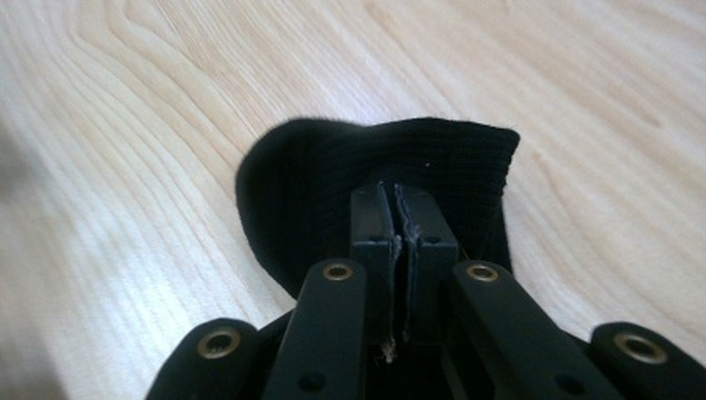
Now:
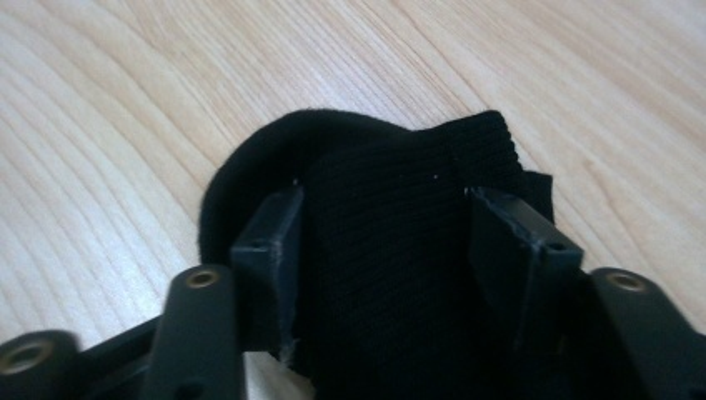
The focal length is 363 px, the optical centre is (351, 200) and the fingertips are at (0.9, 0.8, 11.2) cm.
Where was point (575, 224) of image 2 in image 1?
[522, 202]
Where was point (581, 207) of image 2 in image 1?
[528, 189]
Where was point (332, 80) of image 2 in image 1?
[335, 92]
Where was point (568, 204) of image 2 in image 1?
[518, 187]
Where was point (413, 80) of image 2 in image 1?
[399, 92]
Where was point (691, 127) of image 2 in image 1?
[626, 127]
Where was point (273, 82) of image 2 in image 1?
[290, 94]
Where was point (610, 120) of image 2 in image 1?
[558, 122]
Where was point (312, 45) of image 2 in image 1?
[320, 66]
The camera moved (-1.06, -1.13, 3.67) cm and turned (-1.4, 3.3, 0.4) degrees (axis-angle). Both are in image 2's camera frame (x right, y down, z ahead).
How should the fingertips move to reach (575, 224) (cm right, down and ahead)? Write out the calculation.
Match in image 1: (522, 202)
Lens distortion: small
Without the rotation = (522, 202) rotated by (1.4, -3.3, -0.4) degrees = (497, 192)
Parallax in x = 497 - 575 = -78 px
Pixels from centre = 497 - 351 = 146 px
Depth = (focal length * move right - pixels from centre * move ahead) / parallax = (363 * (-1.06) - 146 * 3.67) / (-78) = (-384.78 - 535.82) / (-78) = -920.6 / (-78) = 11.8 cm
Right of the camera = (x - centre x) * depth / focal length = (575 - 351) * 11.8 / 363 = 7.3 cm
Down from the camera = (y - centre y) * depth / focal length = (224 - 200) * 11.8 / 363 = 0.8 cm
From the fingertips = (right, down, depth) - fingertips = (7.3, 0.8, 11.8) - (0.9, 0.8, 11.2) = (6.4, 0.0, 0.6) cm
Between the fingers? no
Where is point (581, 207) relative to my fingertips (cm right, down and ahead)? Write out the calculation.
Match in image 1: (528, 189)
Lens distortion: small
Without the rotation = (528, 189) rotated by (1.4, -3.3, -0.4) degrees = (503, 179)
Parallax in x = 503 - 581 = -78 px
Pixels from centre = 503 - 351 = 152 px
Depth = (focal length * move right - pixels from centre * move ahead) / parallax = (363 * (-1.06) - 152 * 3.67) / (-78) = (-384.78 - 557.84) / (-78) = -942.62 / (-78) = 12.1 cm
Right of the camera = (x - centre x) * depth / focal length = (581 - 351) * 12.1 / 363 = 7.7 cm
Down from the camera = (y - centre y) * depth / focal length = (207 - 200) * 12.1 / 363 = 0.2 cm
From the fingertips = (right, down, depth) - fingertips = (7.7, 0.2, 12.1) - (0.9, 0.8, 11.2) = (6.8, -0.6, 0.9) cm
Between the fingers? no
